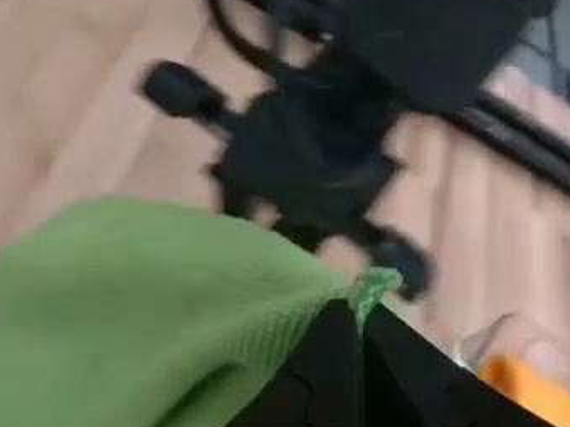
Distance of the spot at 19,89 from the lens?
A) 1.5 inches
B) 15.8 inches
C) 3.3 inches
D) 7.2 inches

B

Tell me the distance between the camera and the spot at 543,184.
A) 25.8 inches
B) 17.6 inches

A

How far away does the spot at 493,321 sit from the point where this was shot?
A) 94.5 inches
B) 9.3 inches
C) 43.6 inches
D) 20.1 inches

D

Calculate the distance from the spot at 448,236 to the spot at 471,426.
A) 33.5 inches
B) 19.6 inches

B

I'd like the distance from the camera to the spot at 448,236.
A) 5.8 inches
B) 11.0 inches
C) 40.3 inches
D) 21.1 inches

D

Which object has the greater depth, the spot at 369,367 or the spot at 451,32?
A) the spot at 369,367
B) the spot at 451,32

B

